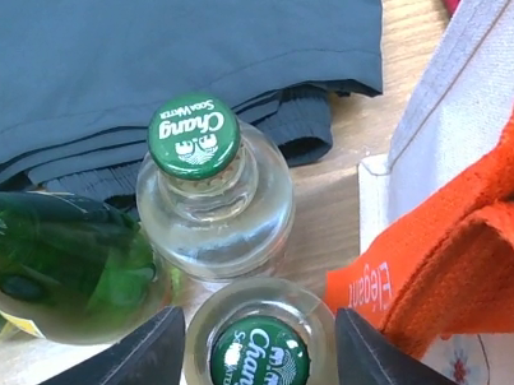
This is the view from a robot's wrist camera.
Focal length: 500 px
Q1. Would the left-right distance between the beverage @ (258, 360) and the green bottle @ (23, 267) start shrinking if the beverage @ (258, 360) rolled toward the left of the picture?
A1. Yes

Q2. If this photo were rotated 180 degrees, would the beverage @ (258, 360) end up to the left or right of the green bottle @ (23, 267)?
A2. Left

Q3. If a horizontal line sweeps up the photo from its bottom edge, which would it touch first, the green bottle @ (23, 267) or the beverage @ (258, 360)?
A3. The beverage

